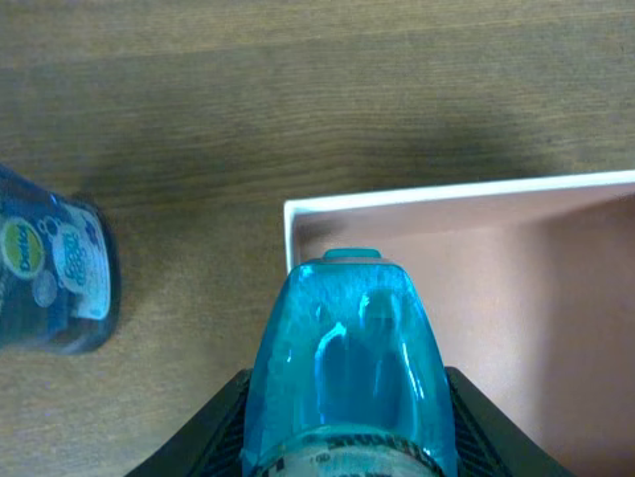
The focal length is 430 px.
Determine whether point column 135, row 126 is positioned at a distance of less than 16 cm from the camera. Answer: no
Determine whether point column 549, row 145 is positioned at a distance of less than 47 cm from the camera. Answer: yes
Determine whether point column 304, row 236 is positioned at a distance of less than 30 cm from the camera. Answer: yes
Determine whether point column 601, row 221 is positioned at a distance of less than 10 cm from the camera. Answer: no
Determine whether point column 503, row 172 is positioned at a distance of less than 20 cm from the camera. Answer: no
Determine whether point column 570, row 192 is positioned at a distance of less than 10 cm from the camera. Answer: no
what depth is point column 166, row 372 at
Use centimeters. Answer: 24.4
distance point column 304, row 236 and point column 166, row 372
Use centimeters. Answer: 11.1
